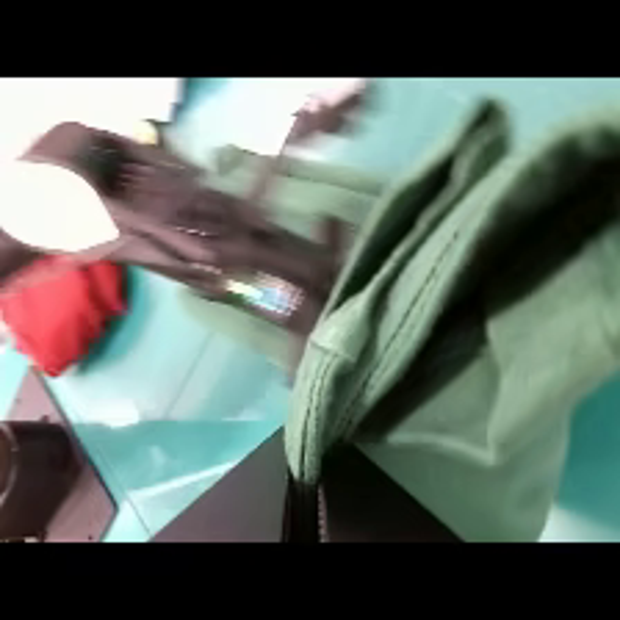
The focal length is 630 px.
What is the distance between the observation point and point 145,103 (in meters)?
0.646

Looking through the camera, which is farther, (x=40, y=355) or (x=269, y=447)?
(x=40, y=355)

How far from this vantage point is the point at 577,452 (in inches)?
13.66

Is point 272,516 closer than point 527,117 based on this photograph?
Yes

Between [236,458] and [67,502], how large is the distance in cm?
29.6

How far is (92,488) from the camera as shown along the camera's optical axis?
0.709 m

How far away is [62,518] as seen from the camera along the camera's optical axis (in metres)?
0.749

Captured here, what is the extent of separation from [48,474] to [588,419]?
0.590 m

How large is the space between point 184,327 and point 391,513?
53.0cm

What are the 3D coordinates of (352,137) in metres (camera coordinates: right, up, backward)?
(0.063, 0.156, -0.476)

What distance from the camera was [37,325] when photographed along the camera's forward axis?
0.742 meters

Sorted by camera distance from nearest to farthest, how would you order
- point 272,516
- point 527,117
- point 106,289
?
point 272,516, point 527,117, point 106,289

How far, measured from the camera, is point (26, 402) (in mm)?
845

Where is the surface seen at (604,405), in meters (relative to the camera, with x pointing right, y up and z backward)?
(0.179, -0.033, -0.339)

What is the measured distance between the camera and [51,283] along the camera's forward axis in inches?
28.83

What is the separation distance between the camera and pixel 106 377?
2.362 feet

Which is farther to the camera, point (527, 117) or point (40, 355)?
point (40, 355)

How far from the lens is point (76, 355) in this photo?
29.54 inches

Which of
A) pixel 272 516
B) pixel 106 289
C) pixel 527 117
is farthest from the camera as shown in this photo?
pixel 106 289

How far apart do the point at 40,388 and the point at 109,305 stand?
0.183 m

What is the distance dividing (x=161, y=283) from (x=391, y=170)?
0.987 feet

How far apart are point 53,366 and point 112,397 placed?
9.8cm

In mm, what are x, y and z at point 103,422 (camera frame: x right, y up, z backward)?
(-186, -87, -712)
